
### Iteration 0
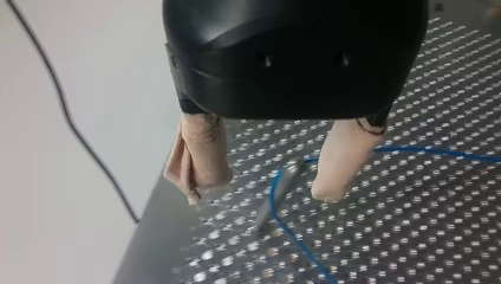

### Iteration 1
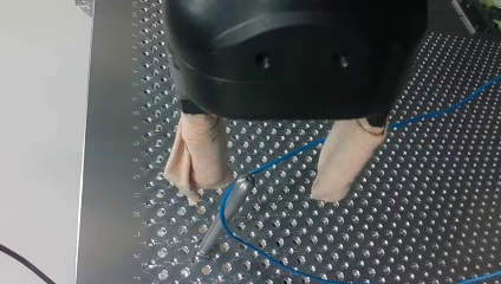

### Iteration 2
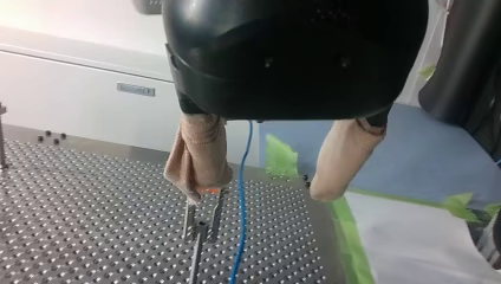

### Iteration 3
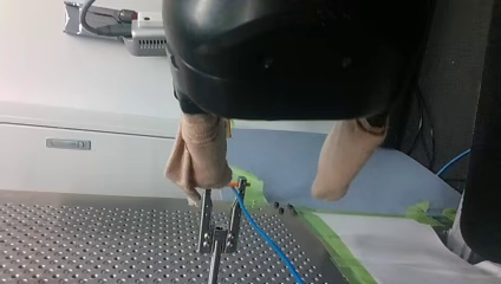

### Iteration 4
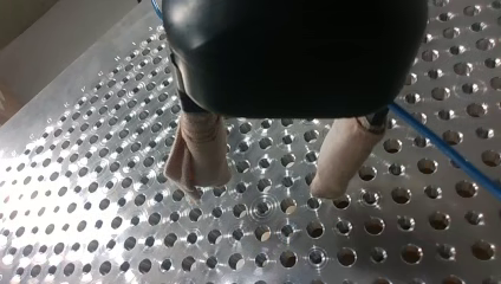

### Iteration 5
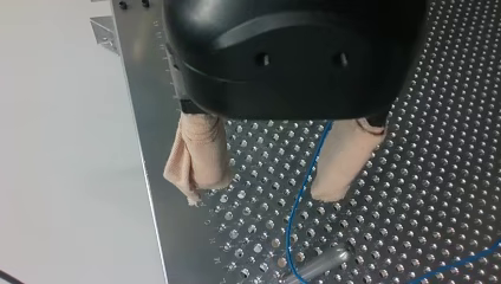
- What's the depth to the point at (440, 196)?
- 42.7 centimetres
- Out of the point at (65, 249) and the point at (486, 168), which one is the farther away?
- the point at (486, 168)
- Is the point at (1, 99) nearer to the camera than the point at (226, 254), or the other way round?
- the point at (226, 254)
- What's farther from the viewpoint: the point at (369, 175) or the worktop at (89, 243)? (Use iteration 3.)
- the point at (369, 175)
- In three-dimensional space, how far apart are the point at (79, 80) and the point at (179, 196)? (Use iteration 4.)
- 17.9 centimetres
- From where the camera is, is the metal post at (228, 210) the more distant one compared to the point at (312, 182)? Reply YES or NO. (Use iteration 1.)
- NO
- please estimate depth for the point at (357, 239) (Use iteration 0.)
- 37.0 centimetres
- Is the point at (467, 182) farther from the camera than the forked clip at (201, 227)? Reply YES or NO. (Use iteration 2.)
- YES
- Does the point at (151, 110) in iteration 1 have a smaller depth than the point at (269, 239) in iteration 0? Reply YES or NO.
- NO
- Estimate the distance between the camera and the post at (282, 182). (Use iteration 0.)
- 23.6 centimetres
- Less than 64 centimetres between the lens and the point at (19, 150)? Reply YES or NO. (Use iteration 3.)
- NO
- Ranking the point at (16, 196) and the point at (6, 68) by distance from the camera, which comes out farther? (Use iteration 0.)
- the point at (6, 68)
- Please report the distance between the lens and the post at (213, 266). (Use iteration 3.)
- 29.5 centimetres
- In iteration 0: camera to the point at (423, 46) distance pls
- 49.7 centimetres
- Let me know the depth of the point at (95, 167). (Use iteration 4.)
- 26.4 centimetres
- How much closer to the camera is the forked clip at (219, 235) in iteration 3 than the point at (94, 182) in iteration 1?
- 6.5 centimetres
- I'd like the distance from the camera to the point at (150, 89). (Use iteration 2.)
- 115.7 centimetres
